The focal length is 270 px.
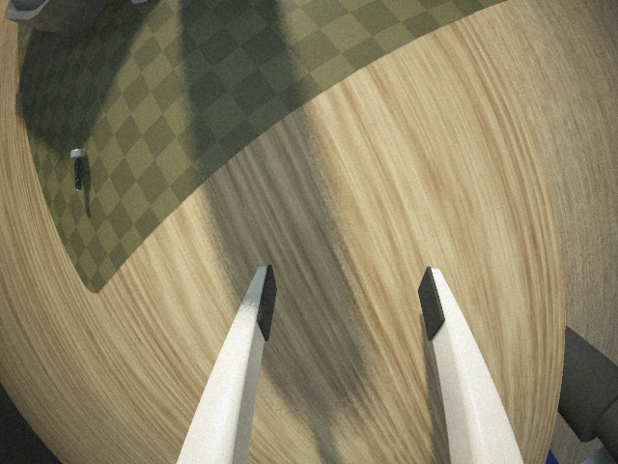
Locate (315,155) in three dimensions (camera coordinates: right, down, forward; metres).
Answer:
(0.003, -0.035, 0.121)

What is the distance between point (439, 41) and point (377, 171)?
78 mm

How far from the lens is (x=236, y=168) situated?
12.7 centimetres

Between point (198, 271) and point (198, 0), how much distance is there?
159 millimetres

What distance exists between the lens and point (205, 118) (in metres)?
0.124

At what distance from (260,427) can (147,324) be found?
0.353ft

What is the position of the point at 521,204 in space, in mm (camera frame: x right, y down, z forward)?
(111, -15, 112)

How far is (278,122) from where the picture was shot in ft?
0.395

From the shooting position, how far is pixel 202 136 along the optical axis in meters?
0.126

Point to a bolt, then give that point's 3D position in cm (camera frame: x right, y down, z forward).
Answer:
[78, 165], at (-15.4, -4.3, 13.3)

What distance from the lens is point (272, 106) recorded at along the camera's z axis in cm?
11.9

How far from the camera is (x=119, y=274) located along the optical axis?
150mm

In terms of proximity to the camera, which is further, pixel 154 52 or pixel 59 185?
pixel 59 185

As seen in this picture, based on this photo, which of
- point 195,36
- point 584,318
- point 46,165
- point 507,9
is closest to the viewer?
point 195,36

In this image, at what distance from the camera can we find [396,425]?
14.7cm

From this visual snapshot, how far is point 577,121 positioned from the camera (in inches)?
31.13

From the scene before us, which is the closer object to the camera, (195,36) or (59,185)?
(195,36)

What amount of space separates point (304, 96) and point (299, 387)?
0.160 meters
